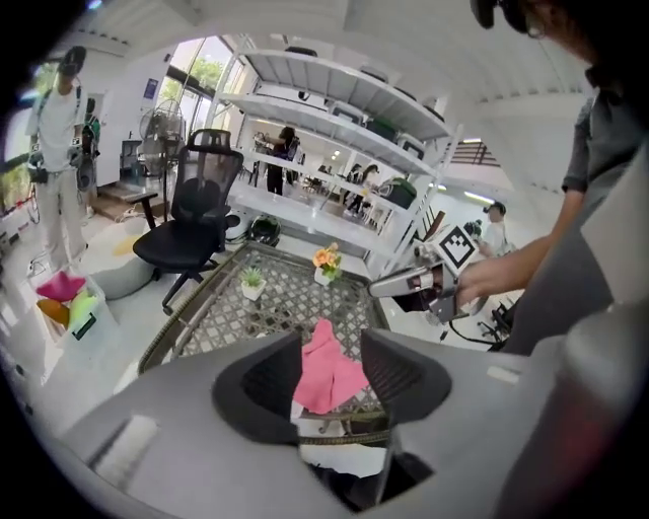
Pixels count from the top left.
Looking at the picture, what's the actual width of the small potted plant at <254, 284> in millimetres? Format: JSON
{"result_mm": 72}
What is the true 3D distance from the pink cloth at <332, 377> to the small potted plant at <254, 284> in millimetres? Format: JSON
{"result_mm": 305}
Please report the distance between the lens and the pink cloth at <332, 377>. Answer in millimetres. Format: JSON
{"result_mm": 281}
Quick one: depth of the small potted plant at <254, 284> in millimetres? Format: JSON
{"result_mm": 390}
